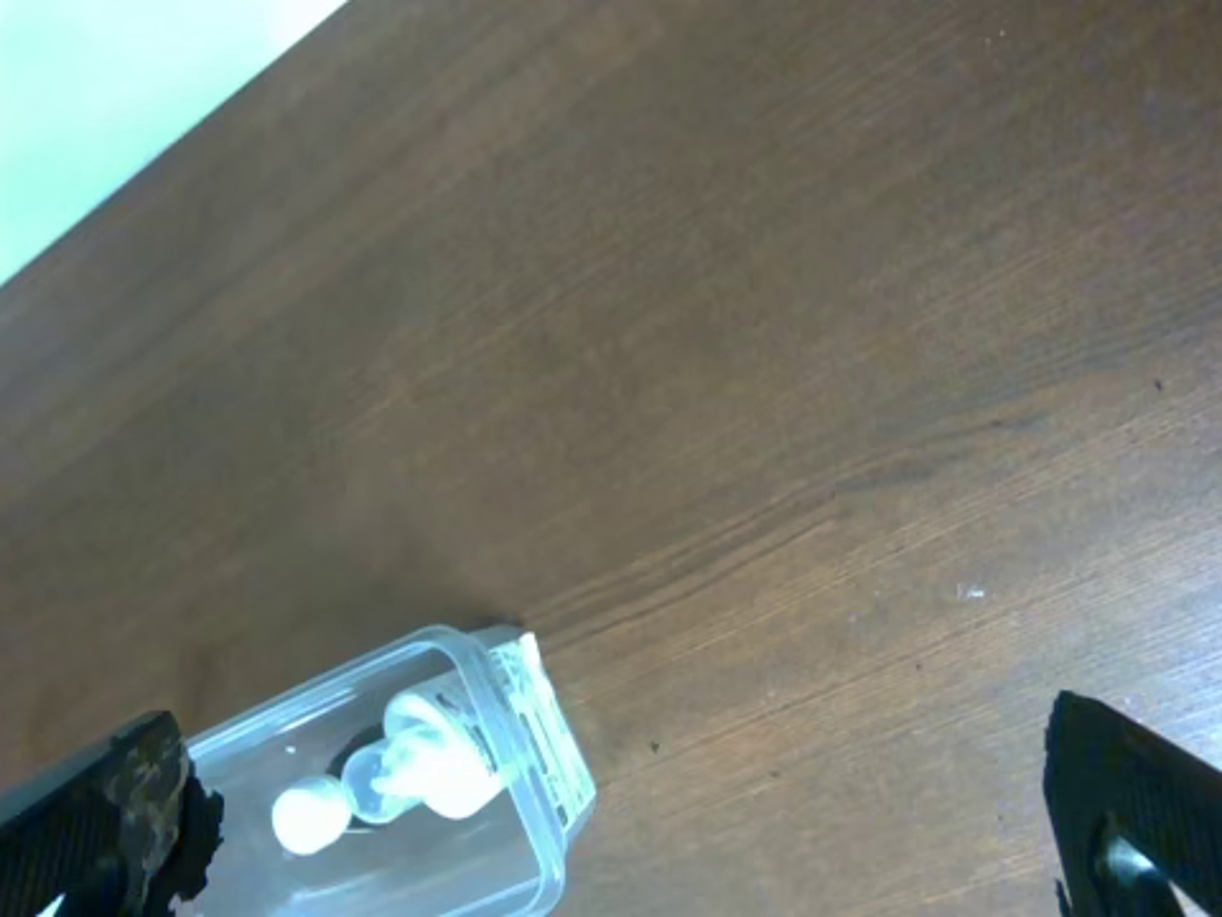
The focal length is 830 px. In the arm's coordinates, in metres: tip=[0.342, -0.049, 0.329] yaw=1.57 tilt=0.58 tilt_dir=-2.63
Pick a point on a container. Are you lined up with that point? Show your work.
Container: pixel (423, 864)
Going straight down, the gripper lands at: (789, 568)
Gap right in the image: about -0.208 m
Gap up in the image: about -0.177 m
Image right, in the arm's axes = (cos(yaw), sin(yaw)) = (cos(1.57), sin(1.57)) = (0.001, 1.000)
Image up, in the arm's axes = (-sin(yaw), cos(yaw)) = (-1.000, 0.001)
Move = gap right * image right + gap up * image up = -0.208 * (0.001, 1.000) + (-0.177) * (-1.000, 0.001) = (0.177, -0.208) m
Target = tip + move = (0.342, -0.049) + (0.177, -0.208) = (0.519, -0.257) m
Length of the move = sqrt(0.177^2 + (-0.208)^2) = 0.273 m
Lined up (within 0.02 m)? 0.273 >= 0.02, so no
